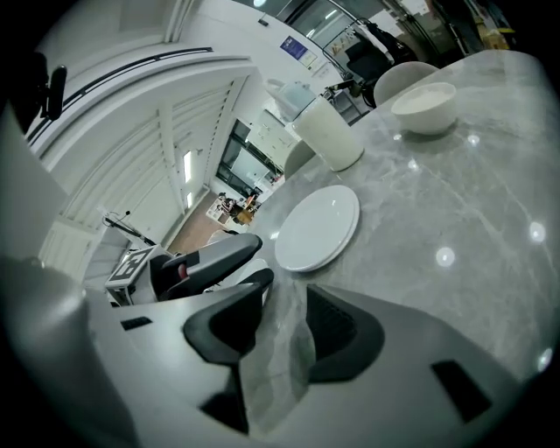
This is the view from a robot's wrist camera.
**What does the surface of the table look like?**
It is a shiny grey surface with pale, marble-like veins.

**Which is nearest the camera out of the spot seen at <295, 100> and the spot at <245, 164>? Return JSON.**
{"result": "spot seen at <295, 100>"}

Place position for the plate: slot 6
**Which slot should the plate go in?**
Slot 6

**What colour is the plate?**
White

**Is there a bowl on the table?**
Yes, there is a bowl on the table.

